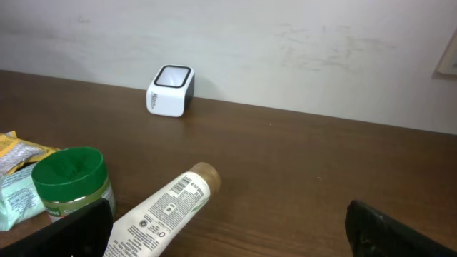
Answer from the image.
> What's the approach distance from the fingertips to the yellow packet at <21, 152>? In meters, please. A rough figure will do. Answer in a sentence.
Depth-wise, along the approach, the yellow packet at <21, 152> lies in front of the fingers by 0.23 m.
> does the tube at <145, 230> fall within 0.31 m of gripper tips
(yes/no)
yes
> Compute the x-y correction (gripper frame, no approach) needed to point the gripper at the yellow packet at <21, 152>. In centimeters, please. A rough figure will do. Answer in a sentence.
Aligning the claw with the yellow packet at <21, 152> in the gripper frame takes 32 cm to the left and 11 cm down.
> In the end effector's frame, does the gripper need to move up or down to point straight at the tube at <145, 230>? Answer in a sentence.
To aim directly at the tube at <145, 230>, the end effector must shift, in its own frame, down.
